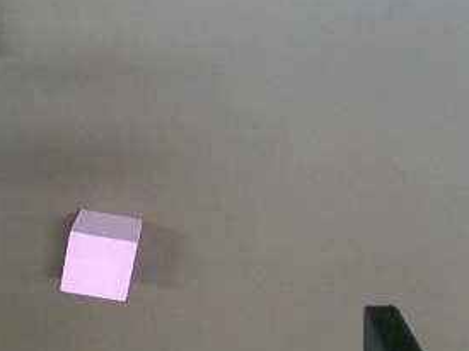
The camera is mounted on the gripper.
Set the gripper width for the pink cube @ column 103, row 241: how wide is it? It's about 62 millimetres across.
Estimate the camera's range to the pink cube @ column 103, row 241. 602 millimetres from the camera.
